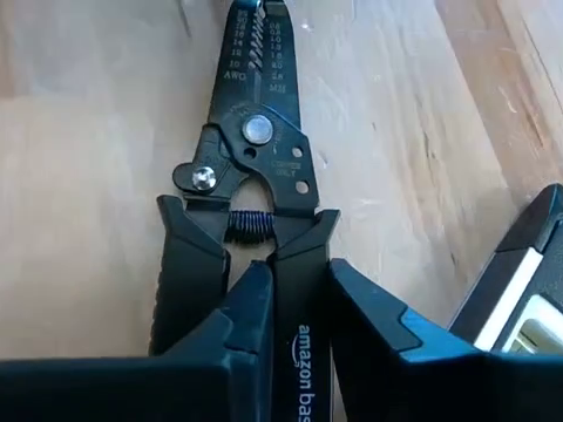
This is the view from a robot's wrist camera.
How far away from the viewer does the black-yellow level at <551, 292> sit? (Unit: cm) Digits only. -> 11.4
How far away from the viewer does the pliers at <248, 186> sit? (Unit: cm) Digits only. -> 10.9
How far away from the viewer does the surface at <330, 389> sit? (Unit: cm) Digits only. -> 9.4
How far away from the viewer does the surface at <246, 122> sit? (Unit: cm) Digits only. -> 10.7
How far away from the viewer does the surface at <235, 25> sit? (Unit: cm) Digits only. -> 11.5
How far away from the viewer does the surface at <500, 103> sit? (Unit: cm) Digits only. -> 14.2
